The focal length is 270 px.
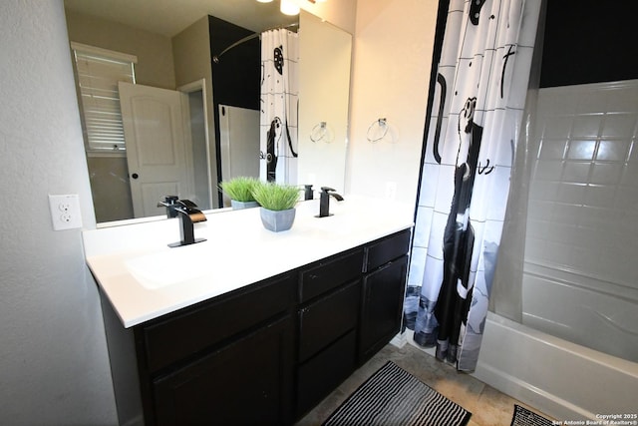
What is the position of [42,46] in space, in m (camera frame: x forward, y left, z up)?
(0.84, 0.86, 0.52)

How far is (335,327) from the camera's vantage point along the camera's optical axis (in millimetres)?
1308

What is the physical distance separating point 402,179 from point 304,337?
1.17 m

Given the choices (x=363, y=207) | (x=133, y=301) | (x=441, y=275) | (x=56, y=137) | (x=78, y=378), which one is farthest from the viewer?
(x=363, y=207)

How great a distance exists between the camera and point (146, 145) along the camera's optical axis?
1141 millimetres

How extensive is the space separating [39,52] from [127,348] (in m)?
0.94

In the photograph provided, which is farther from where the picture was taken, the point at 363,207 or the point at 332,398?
the point at 363,207

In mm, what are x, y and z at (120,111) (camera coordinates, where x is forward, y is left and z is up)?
(1059, 779, 398)

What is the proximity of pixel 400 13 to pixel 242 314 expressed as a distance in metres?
1.87

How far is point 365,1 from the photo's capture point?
1799mm

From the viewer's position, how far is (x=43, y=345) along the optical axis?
0.96 m

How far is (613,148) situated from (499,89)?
112cm

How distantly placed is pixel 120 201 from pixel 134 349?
2.17 ft

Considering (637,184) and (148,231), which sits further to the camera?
(637,184)

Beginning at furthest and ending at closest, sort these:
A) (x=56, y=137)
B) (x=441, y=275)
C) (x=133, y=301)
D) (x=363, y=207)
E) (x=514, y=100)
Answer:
(x=363, y=207) → (x=441, y=275) → (x=514, y=100) → (x=56, y=137) → (x=133, y=301)

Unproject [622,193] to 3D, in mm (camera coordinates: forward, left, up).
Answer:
(1721, -1933, 127)

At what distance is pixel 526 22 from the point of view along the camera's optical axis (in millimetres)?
1234

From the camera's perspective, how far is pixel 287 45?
1.59 meters

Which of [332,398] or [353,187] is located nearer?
[332,398]

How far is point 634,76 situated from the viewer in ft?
5.20

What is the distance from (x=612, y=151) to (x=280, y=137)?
2.10m

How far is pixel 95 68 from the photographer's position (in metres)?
1.00

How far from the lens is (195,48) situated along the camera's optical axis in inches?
47.8
